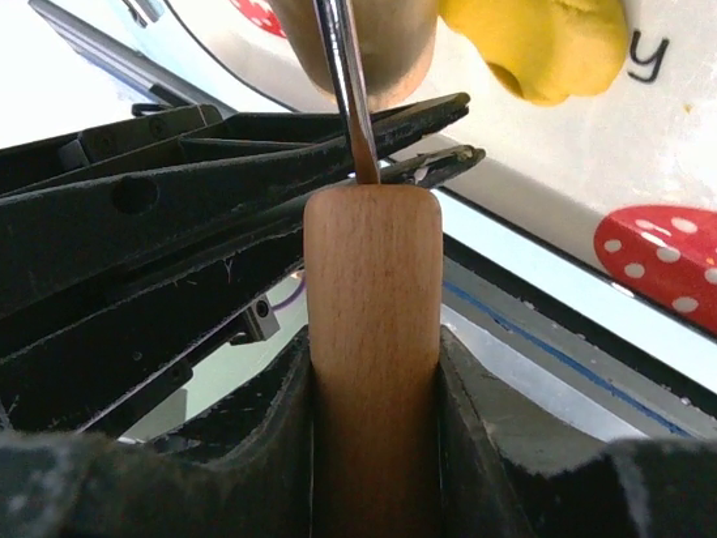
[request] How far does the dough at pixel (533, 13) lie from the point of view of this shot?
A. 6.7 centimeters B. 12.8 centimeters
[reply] B
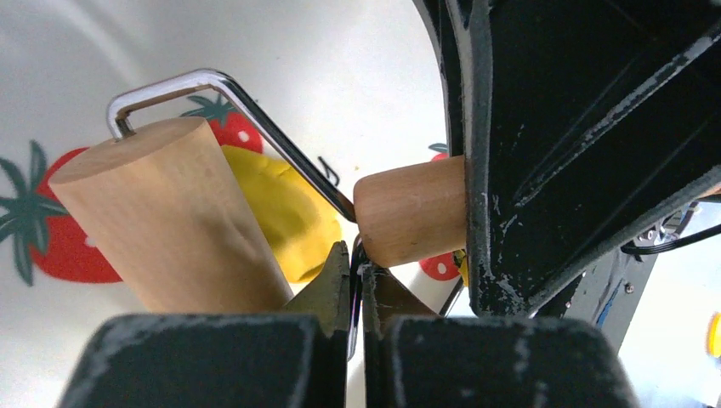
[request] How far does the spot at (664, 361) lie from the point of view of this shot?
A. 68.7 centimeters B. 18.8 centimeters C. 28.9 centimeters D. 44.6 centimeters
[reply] D
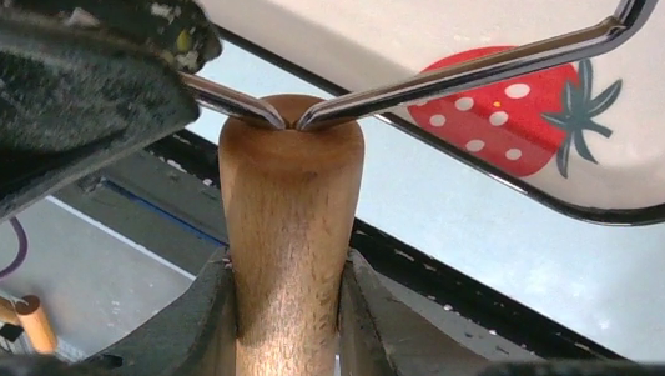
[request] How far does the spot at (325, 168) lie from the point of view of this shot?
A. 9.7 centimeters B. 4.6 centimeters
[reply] A
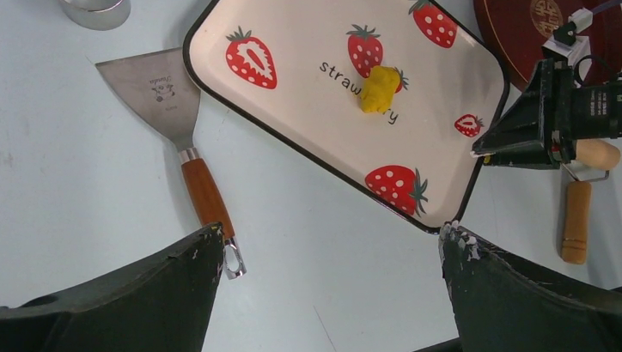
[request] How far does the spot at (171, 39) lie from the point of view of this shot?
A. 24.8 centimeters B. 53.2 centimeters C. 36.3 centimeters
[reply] C
